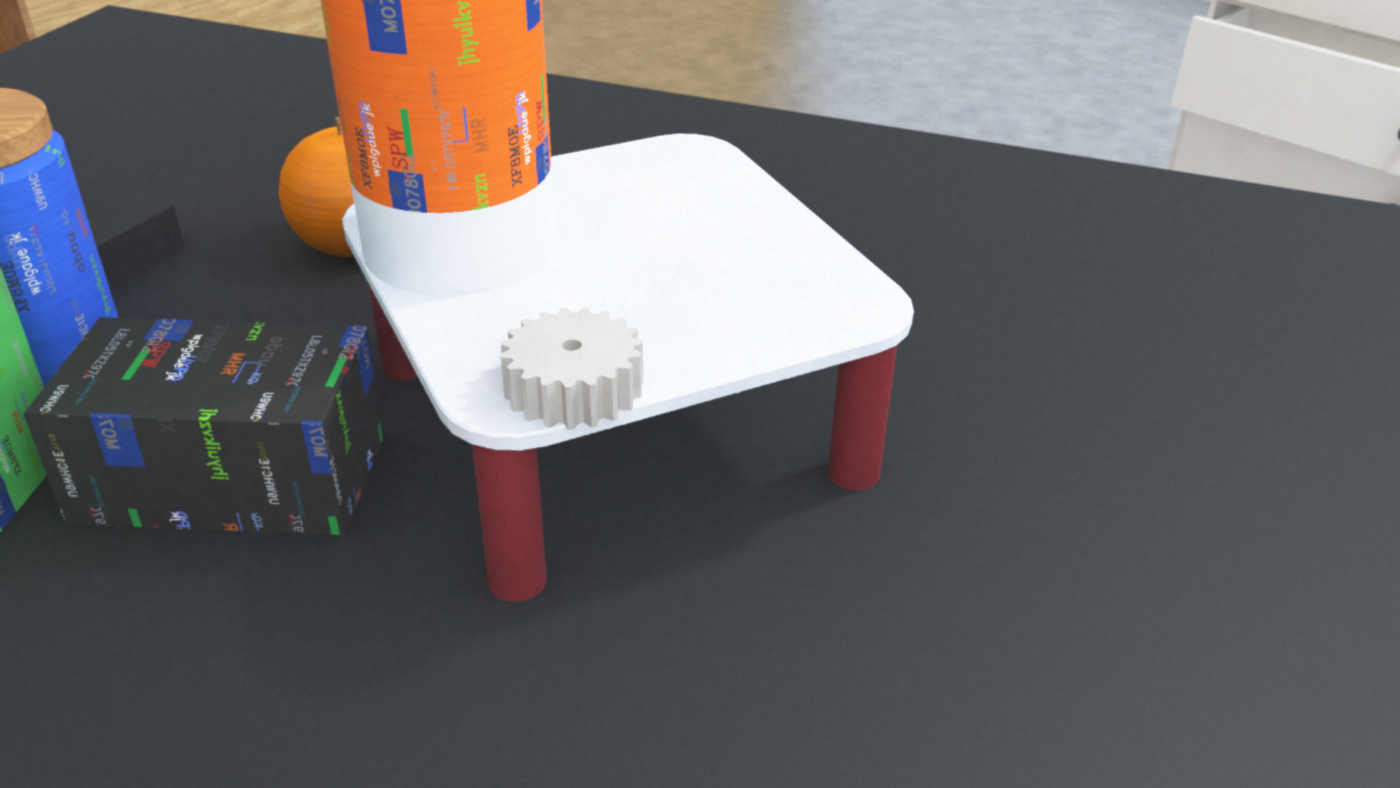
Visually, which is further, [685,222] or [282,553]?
[685,222]

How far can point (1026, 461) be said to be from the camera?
603 mm

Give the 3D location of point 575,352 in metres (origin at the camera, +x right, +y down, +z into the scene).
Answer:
(-0.047, -0.016, 0.473)

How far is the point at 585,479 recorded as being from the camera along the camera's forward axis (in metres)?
0.587

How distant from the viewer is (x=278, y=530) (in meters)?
0.552

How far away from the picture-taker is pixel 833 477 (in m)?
0.587

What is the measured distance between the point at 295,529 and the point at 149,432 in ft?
0.242

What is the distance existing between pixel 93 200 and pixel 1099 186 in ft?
2.171

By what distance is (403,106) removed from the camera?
49.0 centimetres

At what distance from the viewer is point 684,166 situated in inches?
25.46

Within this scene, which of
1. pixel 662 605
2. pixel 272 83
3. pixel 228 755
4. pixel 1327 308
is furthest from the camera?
pixel 272 83

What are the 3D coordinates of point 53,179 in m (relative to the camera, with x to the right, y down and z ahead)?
(-0.302, -0.100, 0.582)

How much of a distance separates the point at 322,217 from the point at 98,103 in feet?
1.119

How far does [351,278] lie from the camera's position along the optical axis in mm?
730

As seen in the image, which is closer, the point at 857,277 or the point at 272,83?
the point at 857,277

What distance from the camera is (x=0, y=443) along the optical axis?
546 millimetres

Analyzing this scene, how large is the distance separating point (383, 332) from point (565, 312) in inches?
6.88

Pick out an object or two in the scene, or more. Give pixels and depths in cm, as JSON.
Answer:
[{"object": "box", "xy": [211, 425], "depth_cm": 51.9}]
